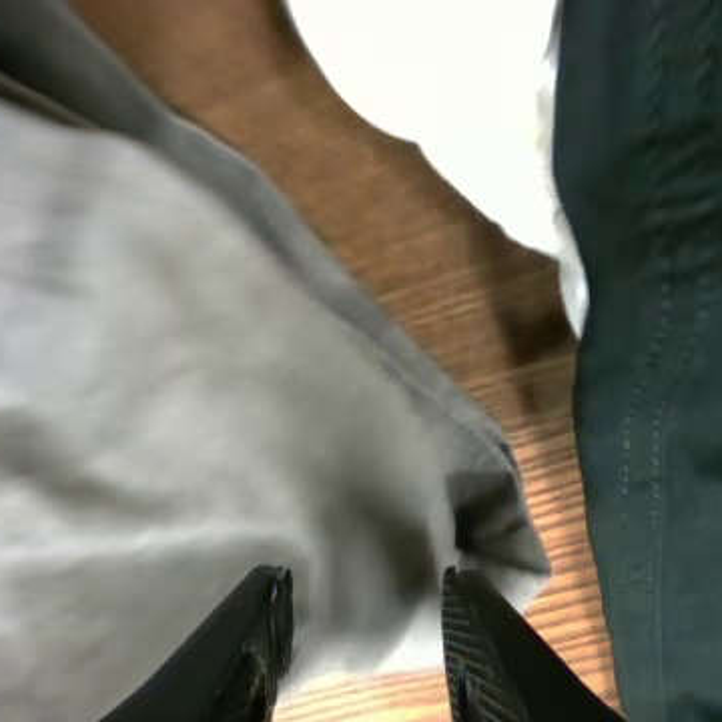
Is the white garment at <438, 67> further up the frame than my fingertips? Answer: Yes.
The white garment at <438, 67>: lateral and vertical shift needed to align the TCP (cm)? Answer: Needs 0.9 cm to the right and 7.1 cm up to point at the white garment at <438, 67>.
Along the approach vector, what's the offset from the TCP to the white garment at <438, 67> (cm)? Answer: 1.8 cm forward.
